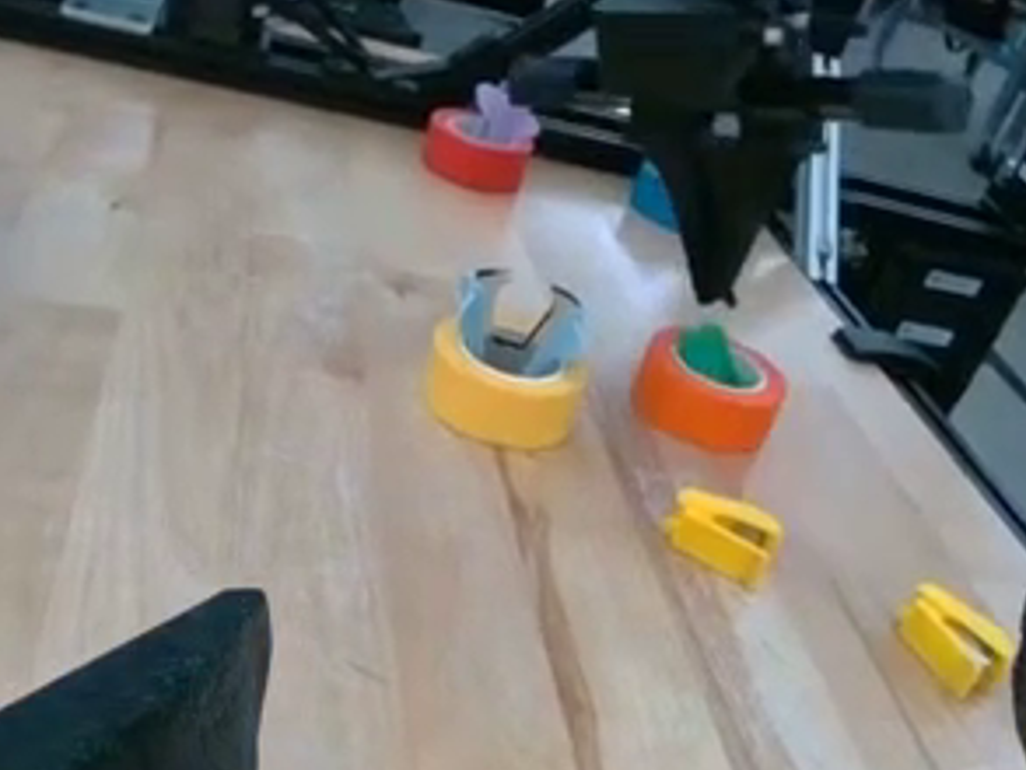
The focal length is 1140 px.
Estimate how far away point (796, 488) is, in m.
0.465
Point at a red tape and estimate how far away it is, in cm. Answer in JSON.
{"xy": [477, 138], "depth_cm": 65.1}
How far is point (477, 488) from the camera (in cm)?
39.9
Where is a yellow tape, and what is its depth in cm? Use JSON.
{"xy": [509, 393], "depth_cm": 41.7}
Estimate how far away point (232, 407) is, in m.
0.398
